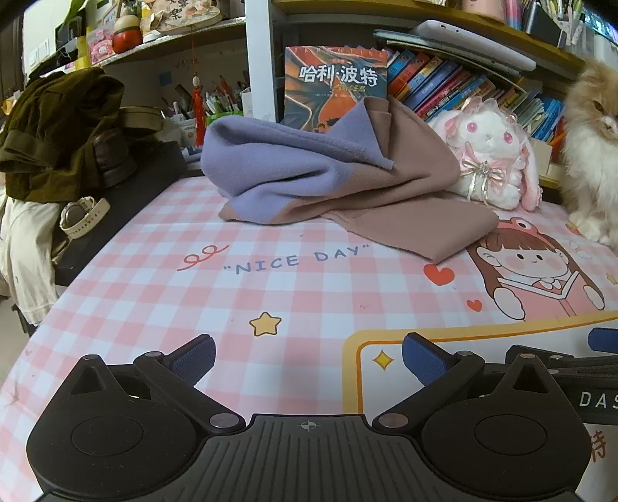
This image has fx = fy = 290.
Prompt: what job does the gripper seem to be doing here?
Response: probably folding or tidying a cloth

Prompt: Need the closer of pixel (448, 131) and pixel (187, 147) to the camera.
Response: pixel (448, 131)

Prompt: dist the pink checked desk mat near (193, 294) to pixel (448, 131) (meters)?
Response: Around 0.423 metres, point to point.

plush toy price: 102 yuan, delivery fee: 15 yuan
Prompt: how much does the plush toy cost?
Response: 102 yuan

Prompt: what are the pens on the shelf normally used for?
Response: they're used for writing or drawing on paper.

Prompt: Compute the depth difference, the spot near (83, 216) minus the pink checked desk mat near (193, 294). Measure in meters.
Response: Roughly 0.075 metres farther from the camera.

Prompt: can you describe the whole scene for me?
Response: a black gripper is held over a desk with a pink and white checked cover with cartoon drawings on it. a crumpled purple and brown cloth lies towards the back, near a white plush toy and shelves full of books and stationery. a fluffy cat sits at the right edge, and some clothes are piled up on the left.

